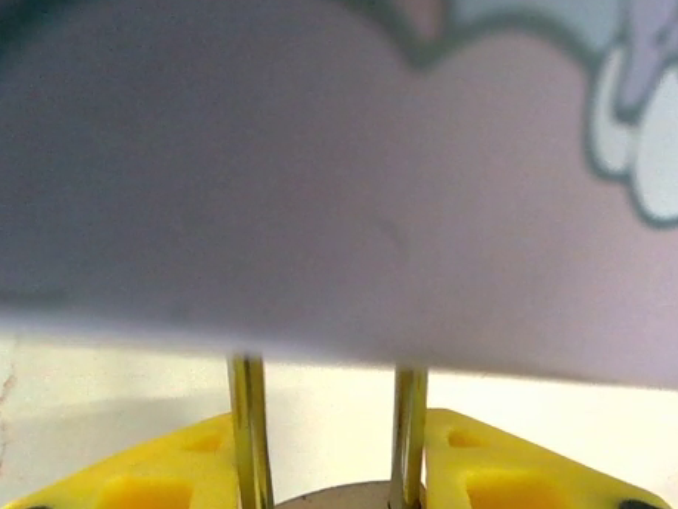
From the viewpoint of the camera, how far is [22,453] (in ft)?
0.318

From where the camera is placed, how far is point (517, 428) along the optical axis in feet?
0.632

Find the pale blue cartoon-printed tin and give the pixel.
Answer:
(297, 167)

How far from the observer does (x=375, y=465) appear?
155mm

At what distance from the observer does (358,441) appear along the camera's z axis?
14.6cm

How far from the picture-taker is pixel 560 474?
0.072 metres

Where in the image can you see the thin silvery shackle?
(248, 455)

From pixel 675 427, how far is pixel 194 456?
28.3 cm

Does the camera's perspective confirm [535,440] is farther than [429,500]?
Yes

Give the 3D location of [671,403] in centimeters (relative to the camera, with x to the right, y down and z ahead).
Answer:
(15.1, 6.8, 26.8)

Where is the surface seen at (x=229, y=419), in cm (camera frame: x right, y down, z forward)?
(-1.7, 2.5, 8.9)

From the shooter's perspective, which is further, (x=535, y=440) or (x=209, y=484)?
(x=535, y=440)

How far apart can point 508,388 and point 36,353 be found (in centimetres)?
13.4

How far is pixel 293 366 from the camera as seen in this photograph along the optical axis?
0.407ft

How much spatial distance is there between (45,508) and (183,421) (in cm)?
4.8

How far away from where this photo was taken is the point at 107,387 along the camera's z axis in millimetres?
101

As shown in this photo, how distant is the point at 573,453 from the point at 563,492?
0.177 metres

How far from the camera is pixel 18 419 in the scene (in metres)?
0.094
